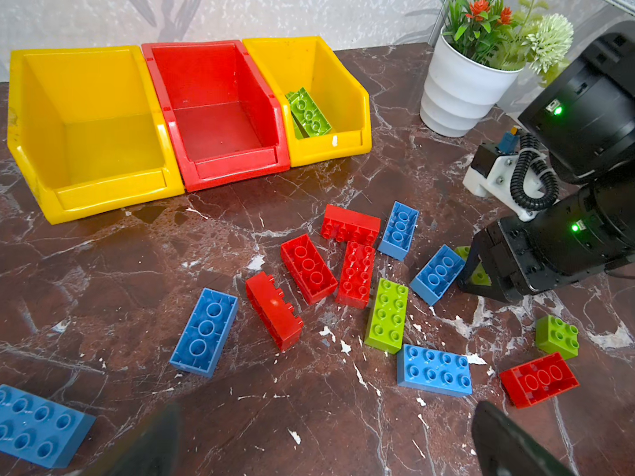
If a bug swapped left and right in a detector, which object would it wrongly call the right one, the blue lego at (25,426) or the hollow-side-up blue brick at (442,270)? the blue lego
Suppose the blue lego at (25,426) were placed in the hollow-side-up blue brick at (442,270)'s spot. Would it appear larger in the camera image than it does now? no
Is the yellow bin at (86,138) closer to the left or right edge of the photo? left
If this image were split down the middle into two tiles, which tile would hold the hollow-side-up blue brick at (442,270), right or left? right
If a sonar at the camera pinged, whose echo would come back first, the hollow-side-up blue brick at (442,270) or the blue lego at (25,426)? the blue lego
